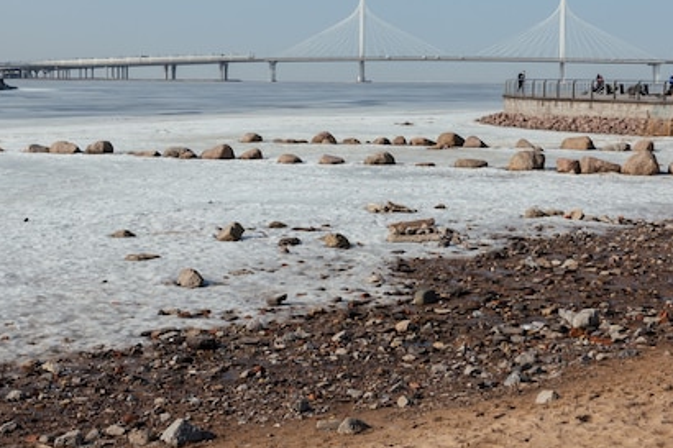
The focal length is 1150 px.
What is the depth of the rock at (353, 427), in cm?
618.4
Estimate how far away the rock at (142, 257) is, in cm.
1092.2
